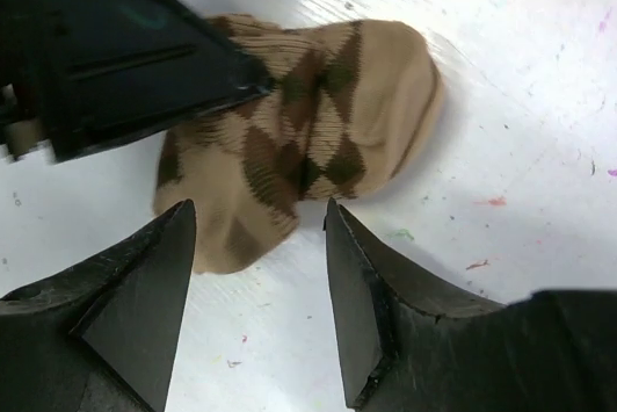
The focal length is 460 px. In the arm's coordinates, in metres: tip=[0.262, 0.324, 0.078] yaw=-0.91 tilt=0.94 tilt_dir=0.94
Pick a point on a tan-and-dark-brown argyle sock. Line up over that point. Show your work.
Tan-and-dark-brown argyle sock: at (349, 114)
Spot straight below the gripper: (280, 208)
Gap right in the picture ≈ 0.020 m
Gap up in the picture ≈ 0.036 m
Picture right, in the arm's axes = (cos(yaw), sin(yaw)) = (cos(-0.91), sin(-0.91)) = (0.614, -0.790)
Picture up, in the arm's axes = (-sin(yaw), cos(yaw)) = (0.790, 0.614)
Move = gap right × picture right + gap up × picture up = 0.020 × (0.614, -0.790) + 0.036 × (0.790, 0.614) = (0.041, 0.006) m
Goal = tip + move = (0.262, 0.324) + (0.041, 0.006) = (0.303, 0.330) m
Distance to move = √(0.041² + 0.006²) = 0.041 m
Already lined up (within 0.02 m)? 0.041 ≥ 0.02, so no
